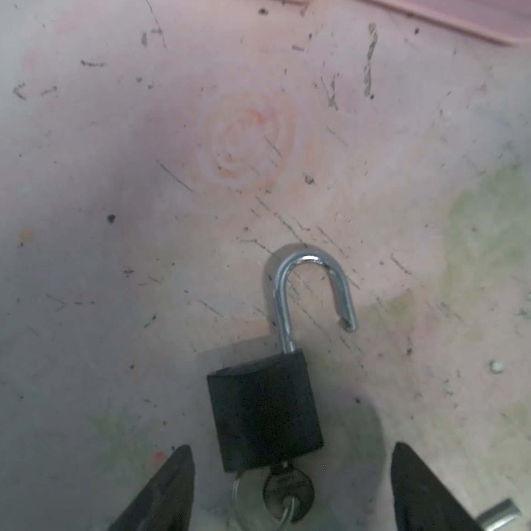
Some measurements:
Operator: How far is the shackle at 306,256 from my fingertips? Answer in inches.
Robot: About 2.4 inches.
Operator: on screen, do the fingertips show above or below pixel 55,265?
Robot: Below.
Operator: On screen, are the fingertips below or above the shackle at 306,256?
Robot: Below.
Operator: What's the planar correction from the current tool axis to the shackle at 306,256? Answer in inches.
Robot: 0.3 inches right, 1.8 inches up.
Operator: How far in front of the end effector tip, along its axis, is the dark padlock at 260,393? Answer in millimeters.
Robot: About 9 millimeters.
